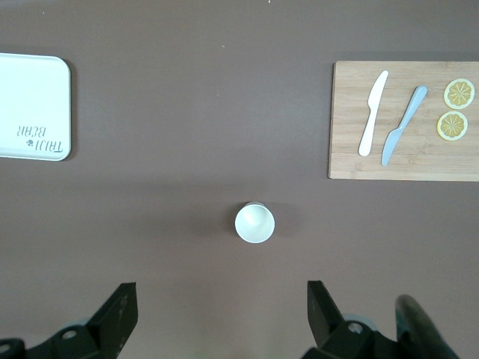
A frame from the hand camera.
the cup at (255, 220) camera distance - 61.2cm
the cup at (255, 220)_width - 8.6cm
